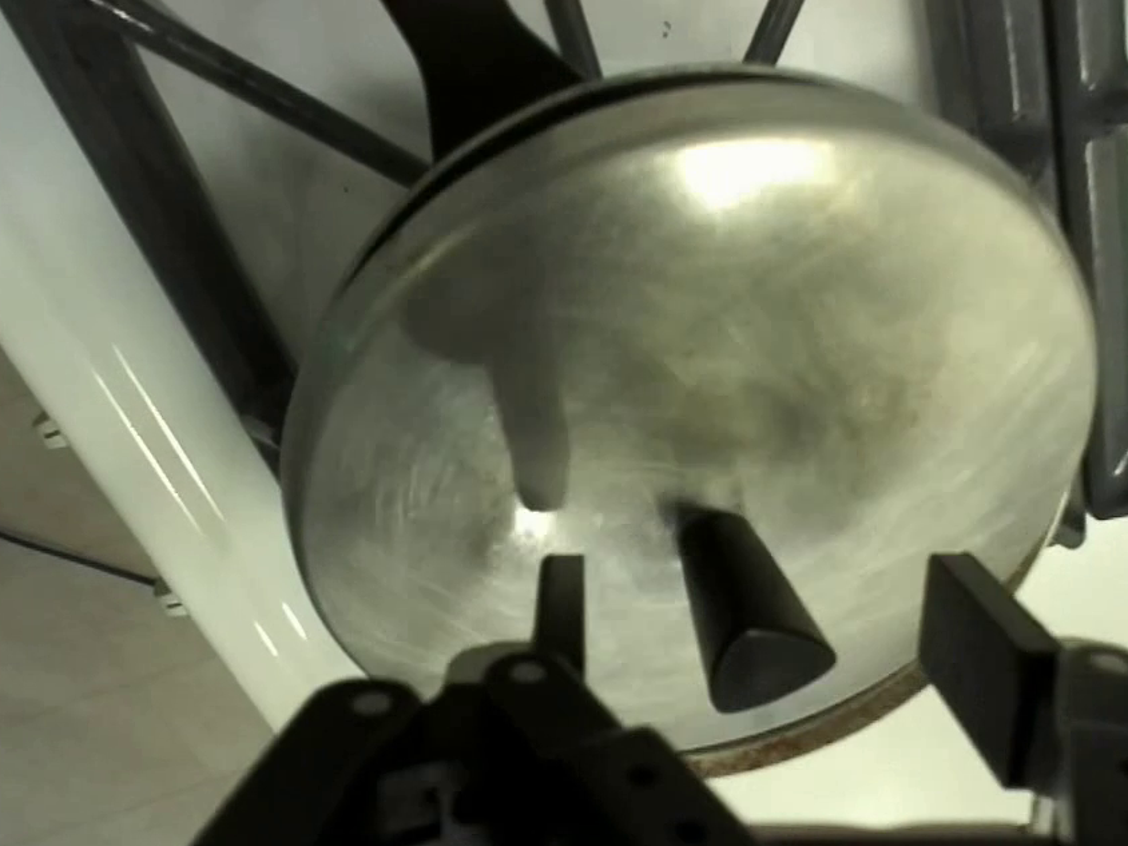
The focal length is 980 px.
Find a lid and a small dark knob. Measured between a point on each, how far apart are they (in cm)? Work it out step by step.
Lid: at (723, 312), depth ≈ 15.1 cm
Small dark knob: at (759, 639), depth ≈ 15.1 cm
Offset across the image ≈ 5.1 cm
Depth offset = 15.1 − 15.1 = 0.0 cm
Straight-line distance = √(offset across the image² + depth offset²) = √(5.1² + 0.0²) = 5.1 cm
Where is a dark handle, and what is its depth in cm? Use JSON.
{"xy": [492, 71], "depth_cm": 17.3}
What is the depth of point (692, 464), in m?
0.168
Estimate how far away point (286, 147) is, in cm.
25.4
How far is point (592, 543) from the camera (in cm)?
17.4
